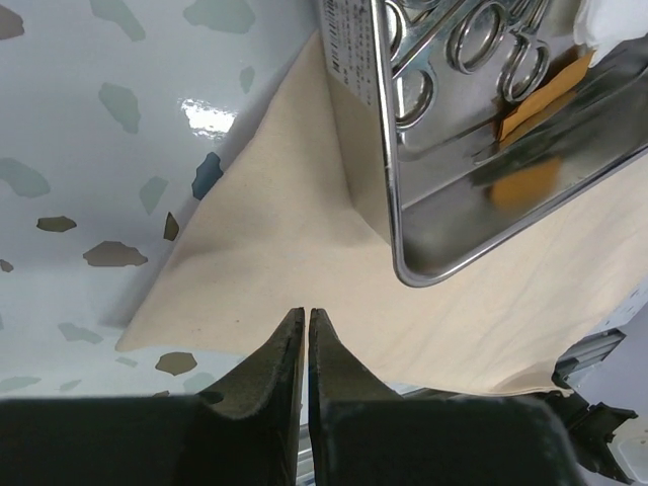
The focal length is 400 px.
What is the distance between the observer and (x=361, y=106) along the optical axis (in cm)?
12.0

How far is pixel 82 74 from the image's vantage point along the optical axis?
0.350 ft

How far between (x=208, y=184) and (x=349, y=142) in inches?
2.15

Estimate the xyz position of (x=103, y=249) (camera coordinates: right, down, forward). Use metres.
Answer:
(-0.081, 0.001, 0.140)

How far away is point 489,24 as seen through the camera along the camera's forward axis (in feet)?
0.531

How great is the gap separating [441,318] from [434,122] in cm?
17.4

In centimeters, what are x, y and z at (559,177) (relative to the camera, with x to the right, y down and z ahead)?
(11.9, -3.6, 20.3)

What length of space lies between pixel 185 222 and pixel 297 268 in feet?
0.206

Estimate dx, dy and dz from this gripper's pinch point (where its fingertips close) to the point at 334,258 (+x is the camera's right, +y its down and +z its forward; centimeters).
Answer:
(1.0, -1.8, 5.6)

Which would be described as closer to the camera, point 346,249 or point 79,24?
point 79,24

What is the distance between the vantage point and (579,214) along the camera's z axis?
319mm

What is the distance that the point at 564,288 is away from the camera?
1.352ft

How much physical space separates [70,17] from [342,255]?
0.144 m

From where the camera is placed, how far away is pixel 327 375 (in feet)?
0.273

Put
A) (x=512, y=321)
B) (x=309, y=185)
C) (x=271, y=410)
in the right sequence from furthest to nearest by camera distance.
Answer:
(x=512, y=321)
(x=309, y=185)
(x=271, y=410)

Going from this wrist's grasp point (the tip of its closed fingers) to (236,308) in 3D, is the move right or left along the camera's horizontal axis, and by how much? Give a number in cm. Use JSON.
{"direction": "left", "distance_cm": 3.7}

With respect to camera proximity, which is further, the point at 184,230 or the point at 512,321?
the point at 512,321

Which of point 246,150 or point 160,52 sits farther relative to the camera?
point 246,150

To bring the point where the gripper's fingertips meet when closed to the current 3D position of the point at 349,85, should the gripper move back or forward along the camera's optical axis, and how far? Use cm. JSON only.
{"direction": "back", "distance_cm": 2.5}

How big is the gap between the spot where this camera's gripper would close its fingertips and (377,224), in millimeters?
43

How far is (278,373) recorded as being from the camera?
0.085 metres

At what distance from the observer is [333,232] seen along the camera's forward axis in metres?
0.192

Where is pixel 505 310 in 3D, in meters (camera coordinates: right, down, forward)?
(0.163, 0.059, 0.365)

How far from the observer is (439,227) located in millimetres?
192

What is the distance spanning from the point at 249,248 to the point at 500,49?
14.3 cm

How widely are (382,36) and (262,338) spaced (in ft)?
0.537

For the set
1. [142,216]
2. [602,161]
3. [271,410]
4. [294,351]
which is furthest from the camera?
[602,161]
